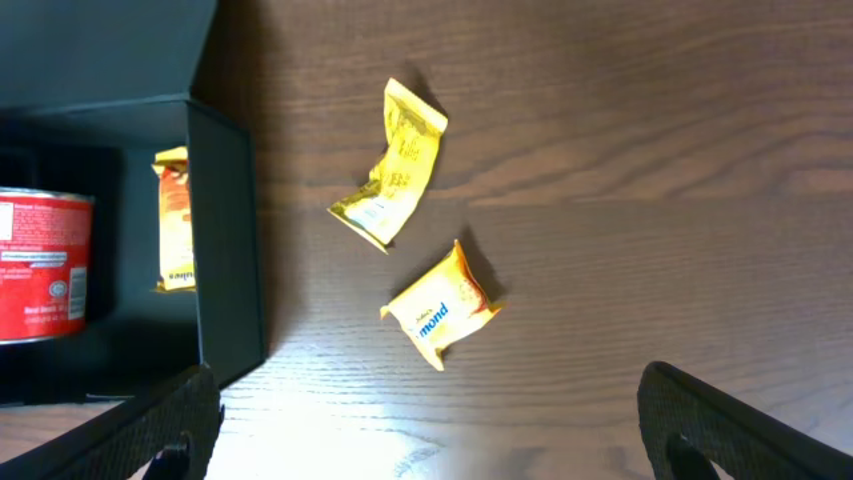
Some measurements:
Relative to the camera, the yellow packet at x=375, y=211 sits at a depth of 12 in.
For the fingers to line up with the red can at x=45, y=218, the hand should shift 10 in to the left.
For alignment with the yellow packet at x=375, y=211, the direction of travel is left.
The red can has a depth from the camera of 11 in.
